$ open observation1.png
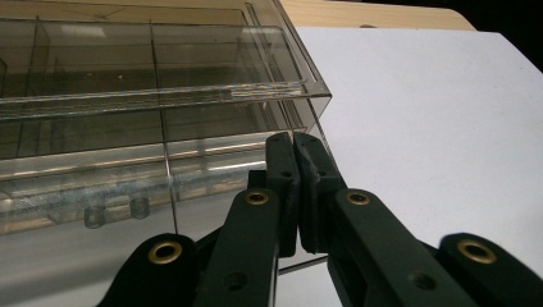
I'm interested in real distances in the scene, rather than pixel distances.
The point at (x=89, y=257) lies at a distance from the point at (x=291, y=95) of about 15.6 cm.
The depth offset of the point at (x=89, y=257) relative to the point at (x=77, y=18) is -2.8 cm.
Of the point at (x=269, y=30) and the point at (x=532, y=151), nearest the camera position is the point at (x=269, y=30).
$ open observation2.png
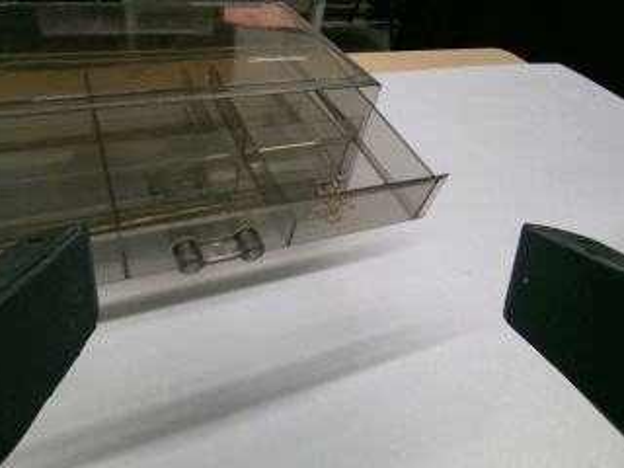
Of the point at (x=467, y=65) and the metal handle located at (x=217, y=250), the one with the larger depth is the point at (x=467, y=65).
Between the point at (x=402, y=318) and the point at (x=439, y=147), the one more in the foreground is the point at (x=402, y=318).
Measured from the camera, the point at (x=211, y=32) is 28.1 cm away.
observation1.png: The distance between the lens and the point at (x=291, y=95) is 13.6 cm.
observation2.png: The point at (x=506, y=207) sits 36.4 cm from the camera.
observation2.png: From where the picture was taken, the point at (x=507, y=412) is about 23.5 cm away.
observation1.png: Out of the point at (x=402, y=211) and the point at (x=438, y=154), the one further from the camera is the point at (x=438, y=154).
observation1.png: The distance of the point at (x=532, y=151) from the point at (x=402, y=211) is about 21.8 cm.
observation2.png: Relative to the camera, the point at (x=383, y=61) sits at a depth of 57.4 cm.
